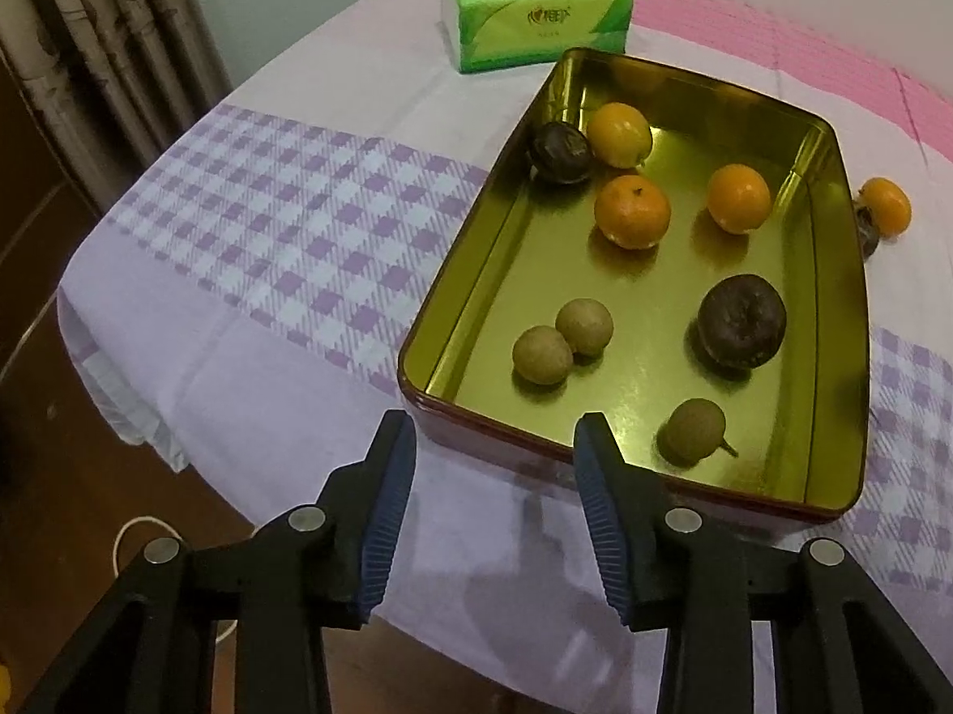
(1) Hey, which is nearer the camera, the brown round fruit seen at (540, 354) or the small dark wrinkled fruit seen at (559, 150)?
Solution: the brown round fruit
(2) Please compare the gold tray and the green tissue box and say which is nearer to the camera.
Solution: the gold tray
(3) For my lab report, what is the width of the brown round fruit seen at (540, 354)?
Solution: roughly 2.4 centimetres
